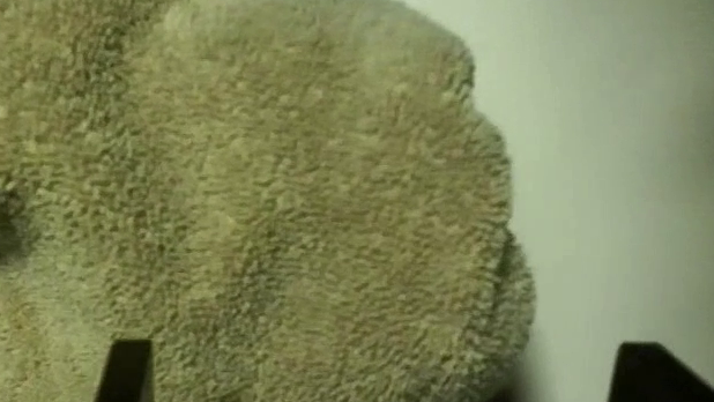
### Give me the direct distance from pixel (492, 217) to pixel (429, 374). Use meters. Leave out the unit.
0.038

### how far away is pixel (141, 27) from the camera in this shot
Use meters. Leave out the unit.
0.196

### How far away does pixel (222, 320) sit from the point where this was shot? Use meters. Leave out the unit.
0.197

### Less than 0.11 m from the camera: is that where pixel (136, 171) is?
nope

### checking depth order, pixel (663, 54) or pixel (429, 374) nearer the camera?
pixel (429, 374)

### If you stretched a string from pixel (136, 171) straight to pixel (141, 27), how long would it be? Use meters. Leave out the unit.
0.034

